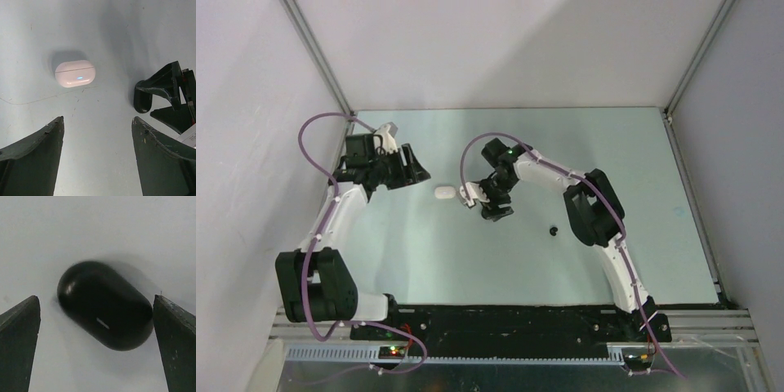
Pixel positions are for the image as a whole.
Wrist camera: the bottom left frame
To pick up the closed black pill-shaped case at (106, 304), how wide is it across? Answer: Around 3.8 centimetres, I'd say.
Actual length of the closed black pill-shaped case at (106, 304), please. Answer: Somewhere around 6.4 centimetres.
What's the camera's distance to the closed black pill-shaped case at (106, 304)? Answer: I'd estimate 14.0 centimetres.
